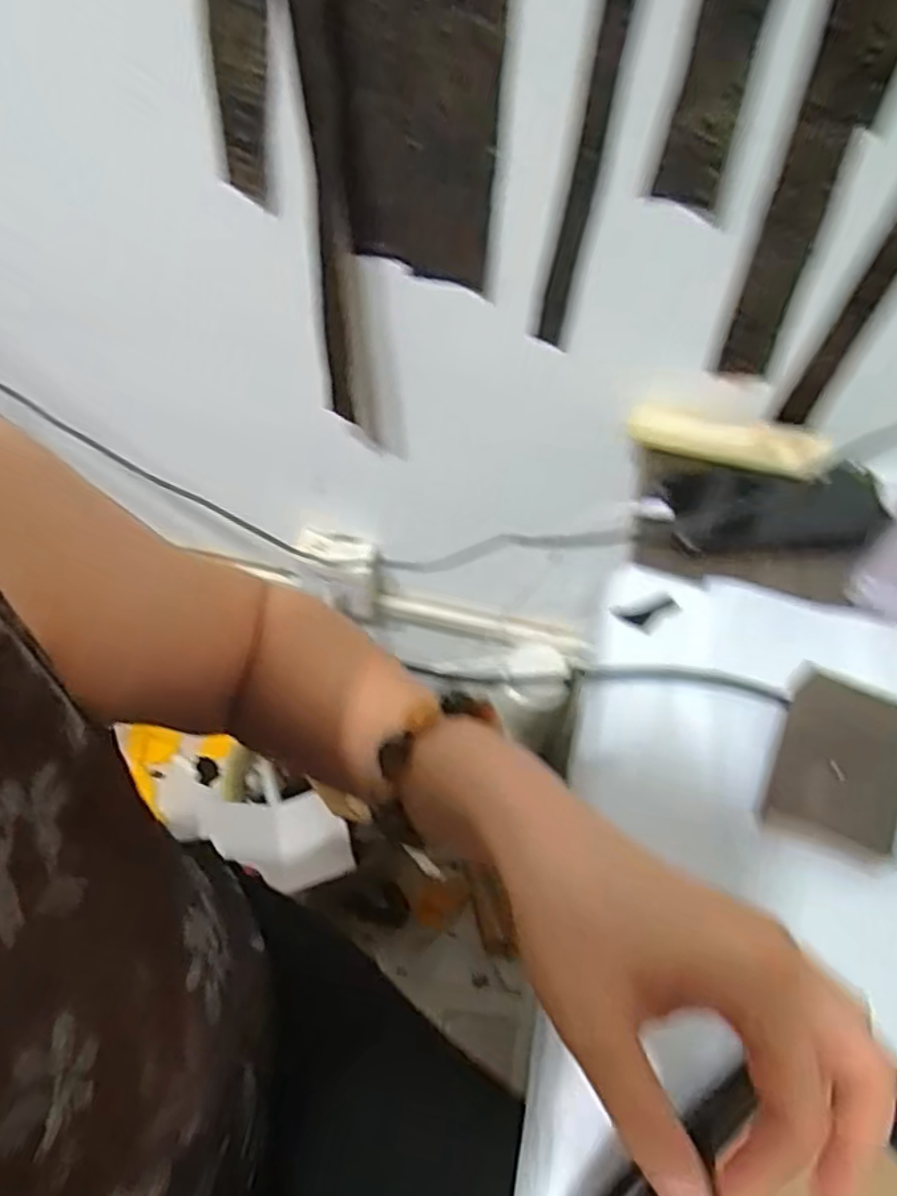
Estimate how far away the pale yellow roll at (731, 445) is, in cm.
58.9
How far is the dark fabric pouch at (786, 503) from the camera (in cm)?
56.2
